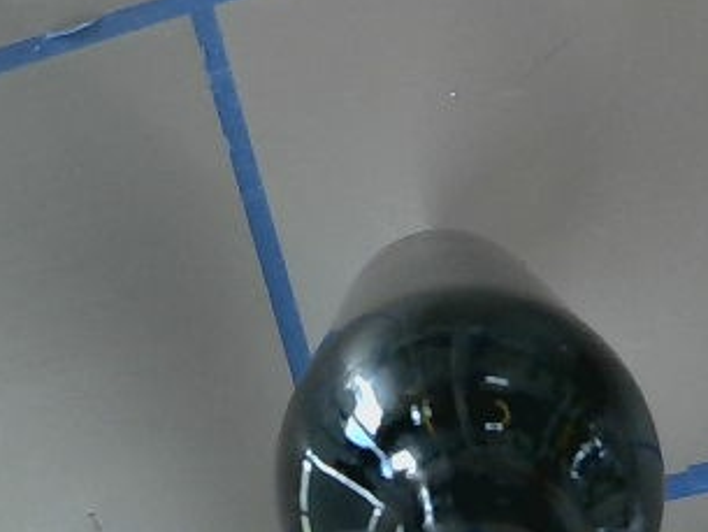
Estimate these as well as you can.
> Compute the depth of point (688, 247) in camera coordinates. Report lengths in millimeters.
410 millimeters
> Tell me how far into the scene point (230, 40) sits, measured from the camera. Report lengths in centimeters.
42.9 centimeters
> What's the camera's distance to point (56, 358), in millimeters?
457 millimeters
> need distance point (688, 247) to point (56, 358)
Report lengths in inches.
10.3 inches
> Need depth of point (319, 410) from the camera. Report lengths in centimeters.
20.3 centimeters
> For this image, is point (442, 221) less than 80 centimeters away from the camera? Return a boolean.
true
